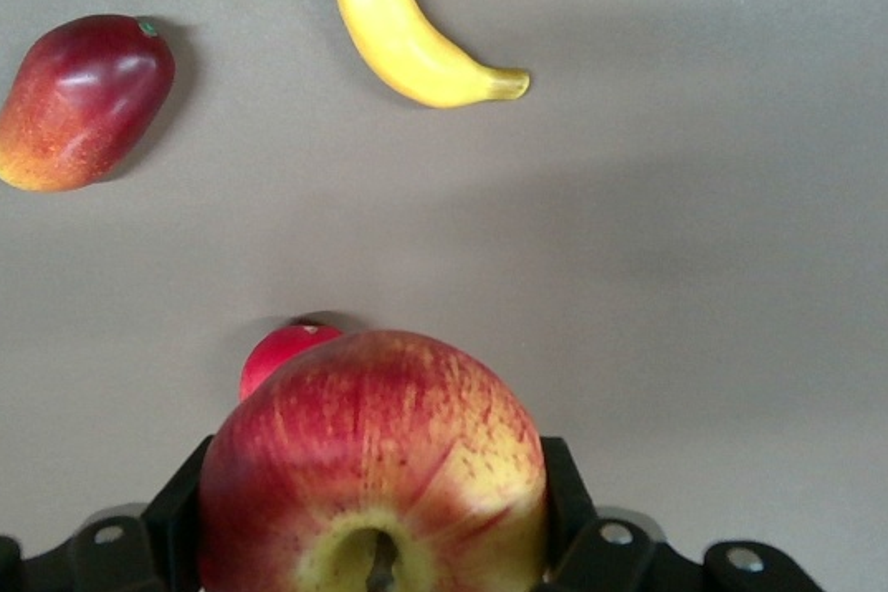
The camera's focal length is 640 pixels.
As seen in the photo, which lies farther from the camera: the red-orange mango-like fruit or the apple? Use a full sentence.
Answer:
Between the red-orange mango-like fruit and the apple, the one lying at greater depth is the red-orange mango-like fruit.
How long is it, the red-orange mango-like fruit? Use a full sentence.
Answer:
Along its longest axis, the red-orange mango-like fruit measures 4.3 inches.
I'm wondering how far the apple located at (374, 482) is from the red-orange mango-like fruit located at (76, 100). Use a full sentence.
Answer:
The direct distance between the red-orange mango-like fruit and the apple works out to 11.4 inches.
